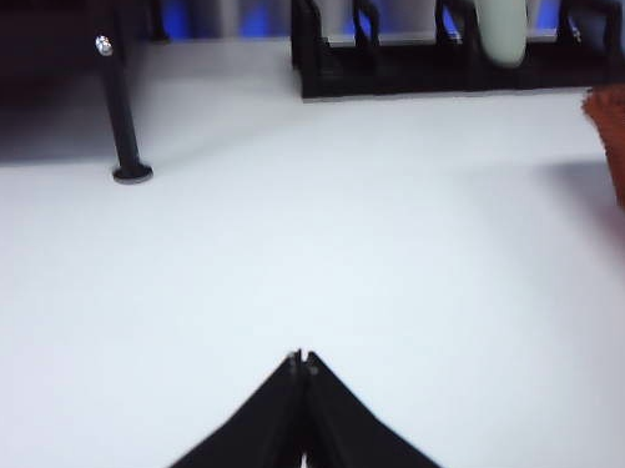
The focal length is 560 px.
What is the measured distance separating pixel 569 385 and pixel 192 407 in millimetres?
170

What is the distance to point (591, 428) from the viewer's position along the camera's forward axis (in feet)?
0.79

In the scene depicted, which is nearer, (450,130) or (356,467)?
(356,467)

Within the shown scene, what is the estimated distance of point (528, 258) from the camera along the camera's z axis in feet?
1.12

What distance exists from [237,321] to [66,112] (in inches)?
13.00

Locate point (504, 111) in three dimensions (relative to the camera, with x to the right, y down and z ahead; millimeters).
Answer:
(178, -113, 537)

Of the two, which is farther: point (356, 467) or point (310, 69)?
point (310, 69)

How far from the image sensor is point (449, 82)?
568mm

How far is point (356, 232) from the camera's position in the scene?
1.194 ft

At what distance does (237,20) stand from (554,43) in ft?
1.23

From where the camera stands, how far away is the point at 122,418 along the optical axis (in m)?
0.24

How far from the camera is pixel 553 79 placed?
1.895 feet

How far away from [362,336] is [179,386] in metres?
0.09

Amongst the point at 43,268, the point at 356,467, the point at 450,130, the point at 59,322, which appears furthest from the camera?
the point at 450,130

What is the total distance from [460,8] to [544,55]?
0.12 m

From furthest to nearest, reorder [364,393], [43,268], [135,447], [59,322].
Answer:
[43,268] > [59,322] > [364,393] > [135,447]

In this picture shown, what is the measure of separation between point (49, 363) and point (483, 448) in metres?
0.20

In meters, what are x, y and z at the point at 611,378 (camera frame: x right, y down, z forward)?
(0.138, 0.067, 0.262)

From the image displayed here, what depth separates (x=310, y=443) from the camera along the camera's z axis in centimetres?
10.5

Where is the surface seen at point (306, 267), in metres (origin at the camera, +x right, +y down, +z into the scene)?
(-0.004, 0.020, 0.332)

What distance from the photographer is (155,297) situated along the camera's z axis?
306 millimetres

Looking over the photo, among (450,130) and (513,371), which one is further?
(450,130)

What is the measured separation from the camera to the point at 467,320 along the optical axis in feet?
0.97
